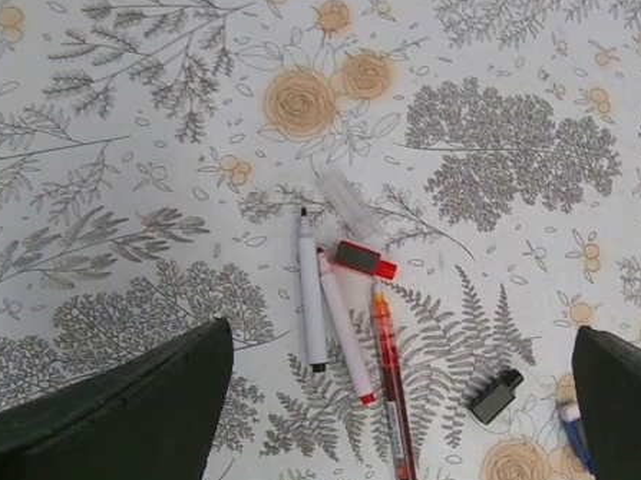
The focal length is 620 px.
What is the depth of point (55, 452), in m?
0.078
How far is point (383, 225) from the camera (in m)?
0.342
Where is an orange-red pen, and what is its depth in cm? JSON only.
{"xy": [380, 314], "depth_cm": 33.0}
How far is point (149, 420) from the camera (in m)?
0.107
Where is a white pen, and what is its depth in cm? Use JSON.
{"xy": [347, 338], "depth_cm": 32.4}
